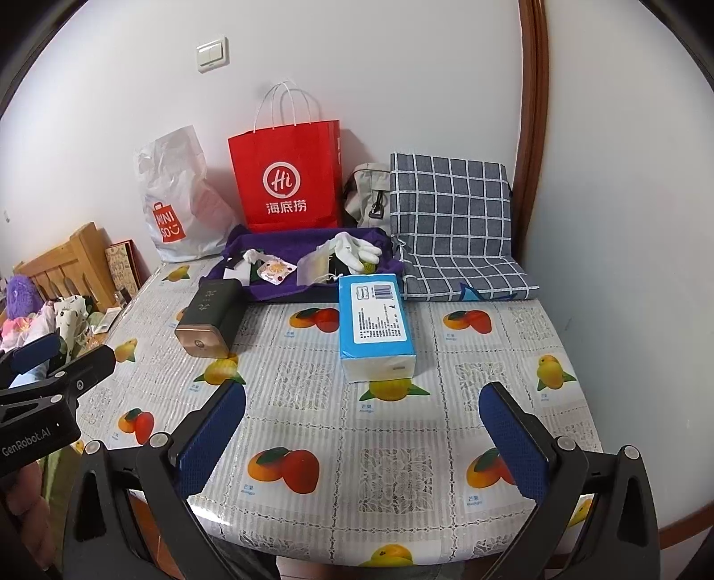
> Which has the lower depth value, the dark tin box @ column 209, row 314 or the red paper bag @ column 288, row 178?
dark tin box
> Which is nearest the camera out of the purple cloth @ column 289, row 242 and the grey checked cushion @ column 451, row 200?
grey checked cushion
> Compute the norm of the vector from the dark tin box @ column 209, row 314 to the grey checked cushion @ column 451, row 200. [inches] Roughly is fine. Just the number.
19
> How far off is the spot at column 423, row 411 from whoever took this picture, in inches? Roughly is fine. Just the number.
12
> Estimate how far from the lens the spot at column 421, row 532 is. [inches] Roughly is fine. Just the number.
8
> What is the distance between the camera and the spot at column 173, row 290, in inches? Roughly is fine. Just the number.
20
